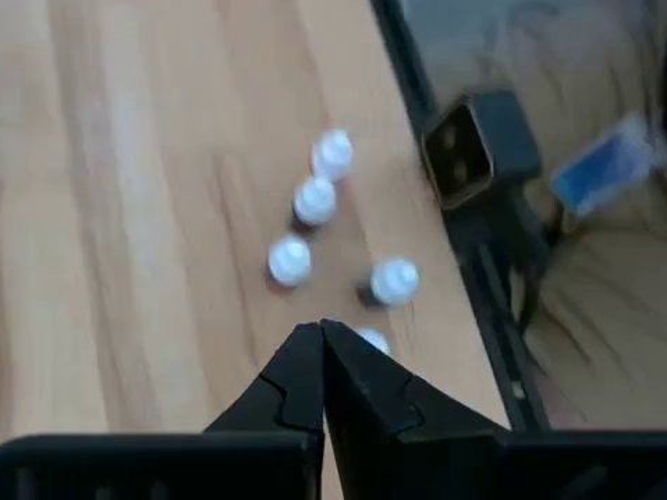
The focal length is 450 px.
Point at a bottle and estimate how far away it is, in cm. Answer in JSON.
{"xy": [333, 149], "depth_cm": 19.9}
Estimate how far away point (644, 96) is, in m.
0.38
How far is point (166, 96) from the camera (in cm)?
24.6
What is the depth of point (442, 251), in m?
0.24
